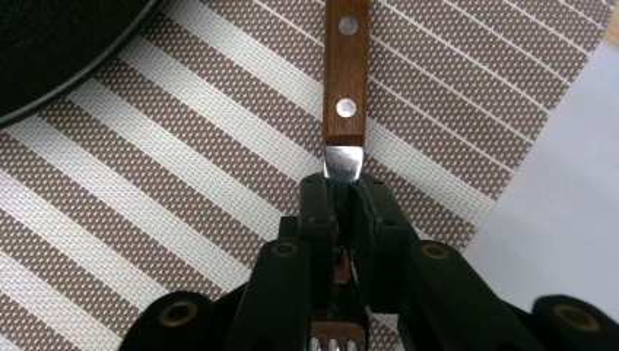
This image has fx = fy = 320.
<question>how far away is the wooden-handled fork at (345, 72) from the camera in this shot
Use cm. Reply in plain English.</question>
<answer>8.4 centimetres, roughly.</answer>
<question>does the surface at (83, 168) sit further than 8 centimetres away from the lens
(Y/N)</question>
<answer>Y.</answer>
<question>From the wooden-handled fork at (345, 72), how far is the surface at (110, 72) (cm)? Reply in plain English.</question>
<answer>About 9.0 centimetres.</answer>
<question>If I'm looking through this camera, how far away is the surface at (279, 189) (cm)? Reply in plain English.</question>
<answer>Approximately 11.3 centimetres.</answer>
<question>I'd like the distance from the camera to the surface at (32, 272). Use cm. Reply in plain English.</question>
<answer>11.3 centimetres, roughly.</answer>
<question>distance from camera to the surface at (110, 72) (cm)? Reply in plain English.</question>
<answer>Its depth is about 11.7 centimetres.</answer>
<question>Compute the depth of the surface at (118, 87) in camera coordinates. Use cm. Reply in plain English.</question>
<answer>11.6 centimetres, roughly.</answer>
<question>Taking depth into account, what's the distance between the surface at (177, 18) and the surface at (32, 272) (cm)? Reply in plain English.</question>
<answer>Just about 10.6 centimetres.</answer>
